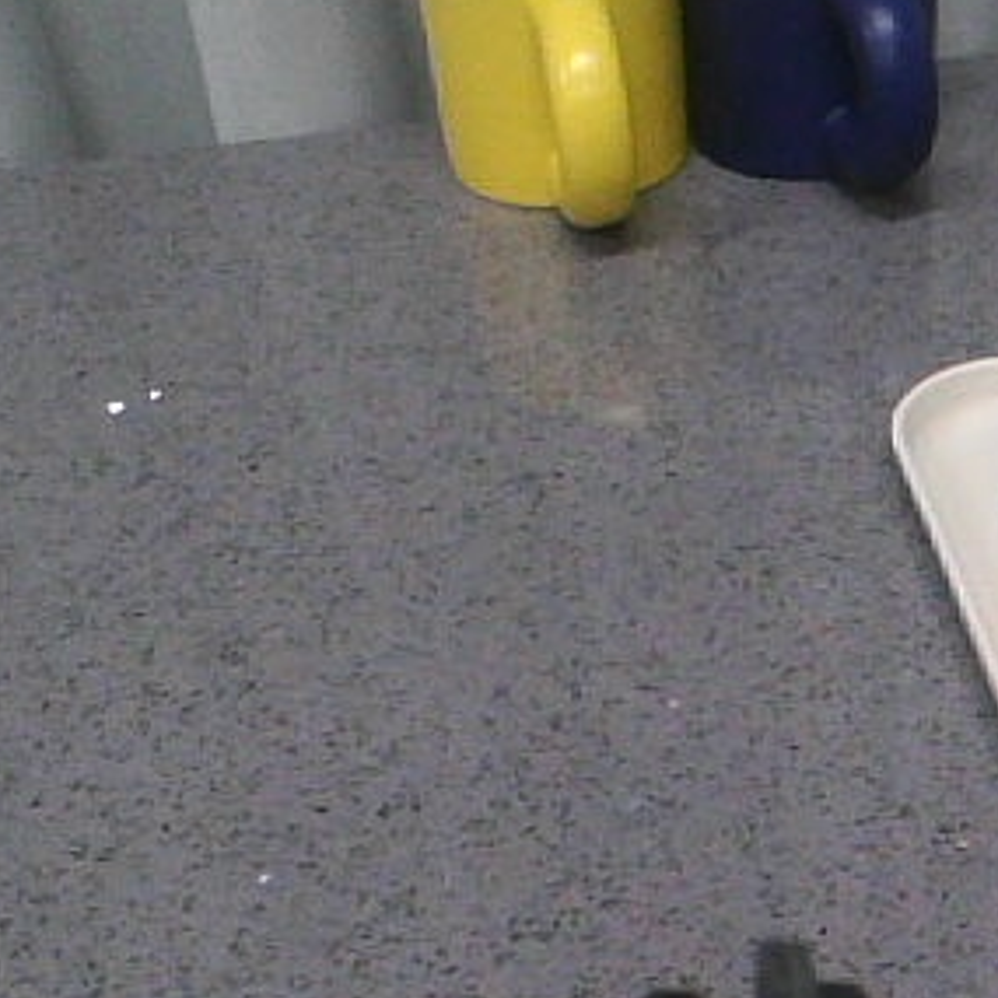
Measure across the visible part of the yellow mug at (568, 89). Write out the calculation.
Actual span ≈ 8.1 cm
Opposite edges: (439, 89), (681, 89)
Apparent span = 681 − 439 = 242 px
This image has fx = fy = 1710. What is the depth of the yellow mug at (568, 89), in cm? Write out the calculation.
Distance = focal length × actual span / apparent span = 1710 × 8.1 / 242 = 57.2 cm
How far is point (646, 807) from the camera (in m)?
0.374
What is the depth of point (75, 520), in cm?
46.8
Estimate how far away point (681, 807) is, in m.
0.373
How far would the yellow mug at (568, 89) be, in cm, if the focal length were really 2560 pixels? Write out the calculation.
Distance = focal length × actual span / apparent span = 2560 × 8.1 / 242 = 85.7 cm
